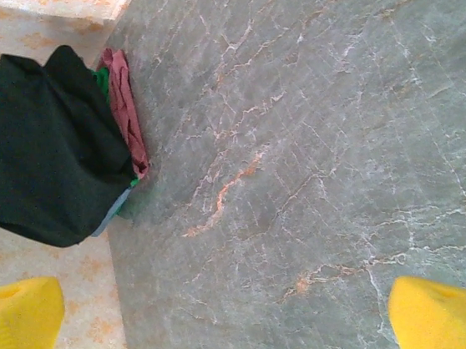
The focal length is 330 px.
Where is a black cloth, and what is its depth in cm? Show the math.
Pixel: (57, 169)
Endpoints: (40, 242), (78, 57)
Span in pixels = sqrt((78 - 40)^2 + (242 - 57)^2) = 189 px
Physical span ≈ 26.8 cm
Distance from the camera = focal length * physical span / span in pixels = 330 * 26.8 / 189 = 46.8 cm
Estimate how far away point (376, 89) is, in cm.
17.9
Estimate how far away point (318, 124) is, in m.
0.214
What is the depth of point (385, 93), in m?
0.175
